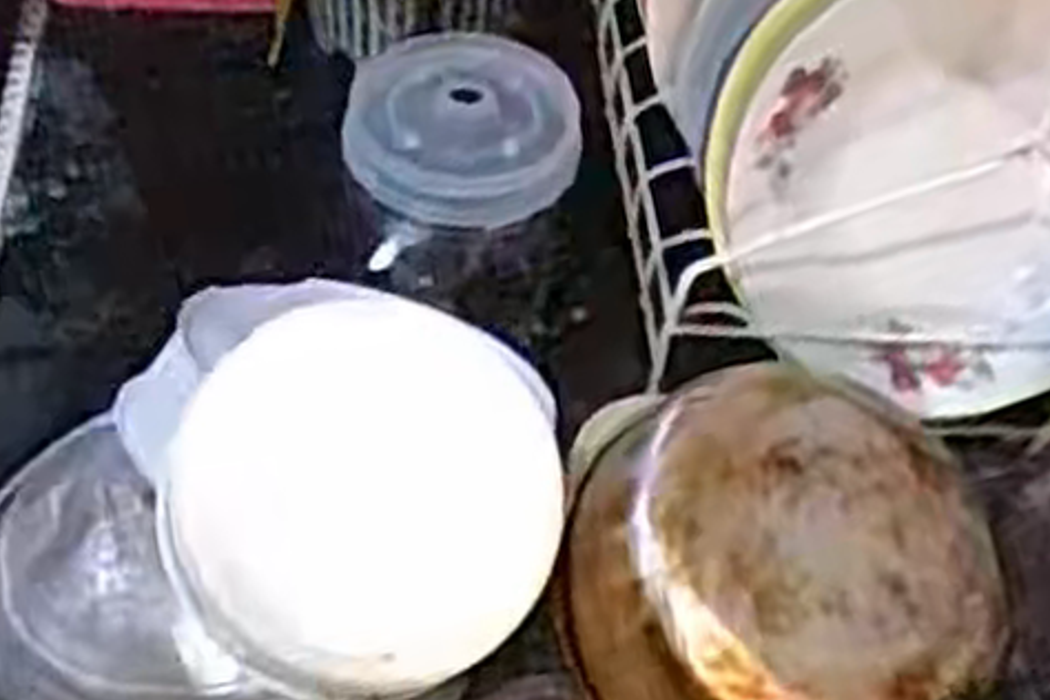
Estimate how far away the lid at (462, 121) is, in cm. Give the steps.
Edge pixels: (340, 134), (583, 134)
True size ≈ 12.2 cm
Apparent size = 583 - 340 = 243 px
Focal length ≈ 1740 px
Distance from the camera = focal length · true size / apparent size = 1740 · 12.2 / 243 = 87.4 cm
